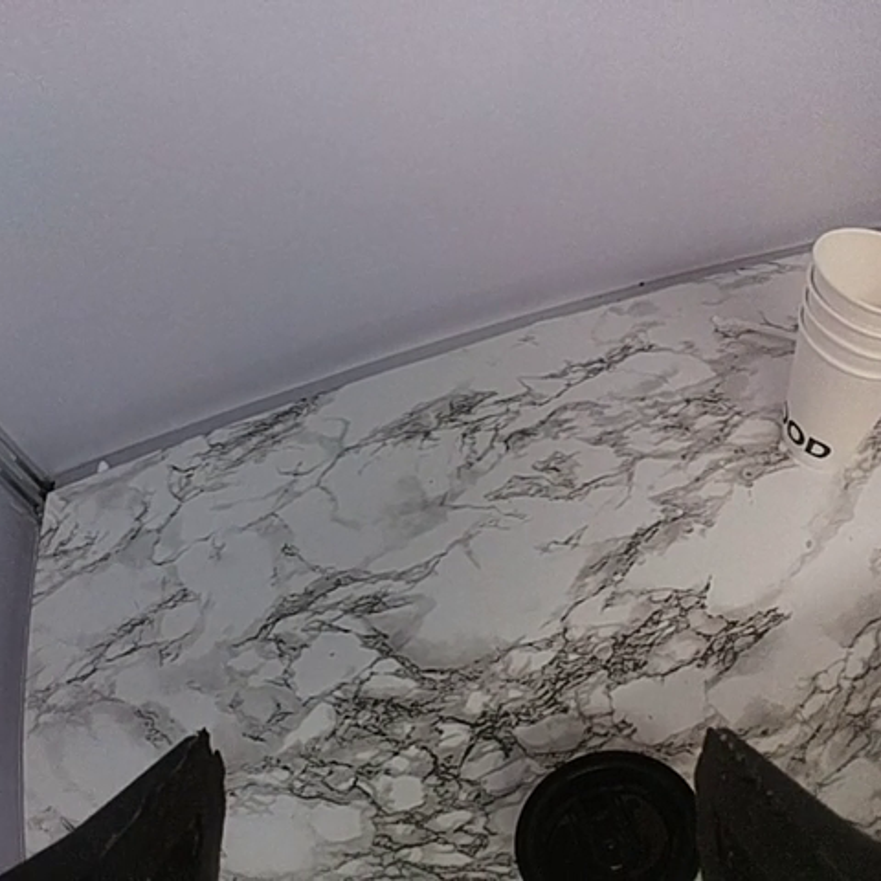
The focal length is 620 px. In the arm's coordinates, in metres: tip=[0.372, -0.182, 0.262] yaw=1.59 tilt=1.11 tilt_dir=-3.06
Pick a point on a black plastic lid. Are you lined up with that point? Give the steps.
Black plastic lid: at (610, 815)
Going straight down, the gripper lands at: (521, 838)
Error right in the image ≈ 0.044 m
Error up in the image ≈ 0.009 m
Image right, in the arm's axes = (cos(yaw), sin(yaw)) = (cos(1.59), sin(1.59)) = (-0.019, 1.000)
Image up, in the arm's axes = (-sin(yaw), cos(yaw)) = (-1.000, -0.019)
Move = error right × image right + error up × image up = 0.044 × (-0.019, 1.000) + 0.009 × (-1.000, -0.019) = (-0.010, 0.044) m
Target = tip + move = (0.372, -0.182) + (-0.010, 0.044) = (0.362, -0.138) m
Length of the move = √((-0.010)² + 0.044²) = 0.045 m
Lined up (within 0.02 m)? 0.045 ≥ 0.02, so no
